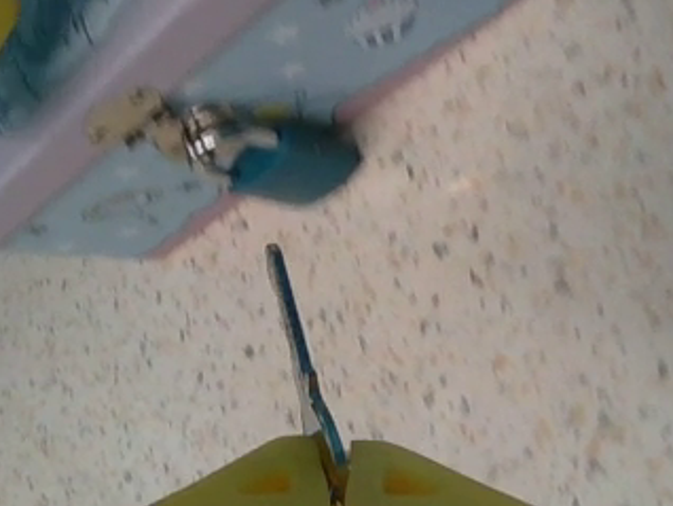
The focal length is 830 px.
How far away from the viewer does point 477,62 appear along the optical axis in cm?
19.2

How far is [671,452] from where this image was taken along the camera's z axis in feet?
0.525

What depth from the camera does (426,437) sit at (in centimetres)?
19.8

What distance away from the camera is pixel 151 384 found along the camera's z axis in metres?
0.269

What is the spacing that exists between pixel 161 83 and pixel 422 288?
0.256 ft

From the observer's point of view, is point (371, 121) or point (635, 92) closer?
point (635, 92)

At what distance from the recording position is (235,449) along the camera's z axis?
9.47 inches

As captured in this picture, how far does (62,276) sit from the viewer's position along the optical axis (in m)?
0.310

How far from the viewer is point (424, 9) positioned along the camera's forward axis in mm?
175

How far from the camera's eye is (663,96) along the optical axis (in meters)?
0.163

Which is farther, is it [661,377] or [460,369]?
[460,369]

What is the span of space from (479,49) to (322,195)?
0.056m

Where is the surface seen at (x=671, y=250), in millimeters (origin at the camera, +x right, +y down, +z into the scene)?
(65, -1, 161)

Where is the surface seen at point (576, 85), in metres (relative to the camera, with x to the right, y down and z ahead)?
(0.052, -0.036, 0.176)

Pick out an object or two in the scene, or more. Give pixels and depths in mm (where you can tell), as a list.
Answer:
- key (295, 339)
- padlock (295, 166): 202 mm

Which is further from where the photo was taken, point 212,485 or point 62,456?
point 62,456

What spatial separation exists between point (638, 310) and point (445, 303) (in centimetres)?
4.6

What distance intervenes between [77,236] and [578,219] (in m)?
0.133
